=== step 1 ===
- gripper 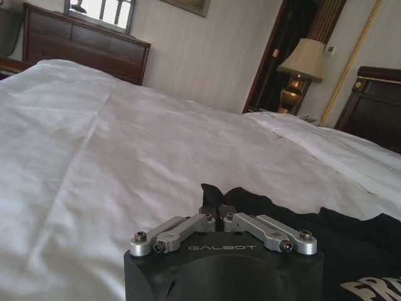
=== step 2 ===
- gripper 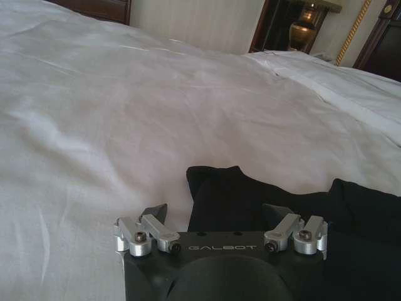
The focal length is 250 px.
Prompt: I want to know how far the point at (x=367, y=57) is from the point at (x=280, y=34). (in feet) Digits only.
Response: 5

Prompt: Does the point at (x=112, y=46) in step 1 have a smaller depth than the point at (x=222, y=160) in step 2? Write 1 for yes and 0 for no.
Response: 0

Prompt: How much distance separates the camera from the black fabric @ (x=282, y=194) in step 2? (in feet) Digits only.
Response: 1

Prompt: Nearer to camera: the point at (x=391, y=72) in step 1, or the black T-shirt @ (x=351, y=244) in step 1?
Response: black T-shirt @ (x=351, y=244) in step 1

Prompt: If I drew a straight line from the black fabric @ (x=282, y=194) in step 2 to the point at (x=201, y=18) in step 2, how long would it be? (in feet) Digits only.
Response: 10

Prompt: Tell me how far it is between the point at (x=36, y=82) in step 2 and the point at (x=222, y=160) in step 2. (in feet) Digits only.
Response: 1

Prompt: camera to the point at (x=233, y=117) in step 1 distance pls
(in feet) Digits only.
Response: 5

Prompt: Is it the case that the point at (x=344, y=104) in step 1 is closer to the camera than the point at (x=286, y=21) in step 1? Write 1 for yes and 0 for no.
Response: 1

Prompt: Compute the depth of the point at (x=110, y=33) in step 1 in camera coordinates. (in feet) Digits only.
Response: 8

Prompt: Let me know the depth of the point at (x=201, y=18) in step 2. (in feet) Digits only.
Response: 10

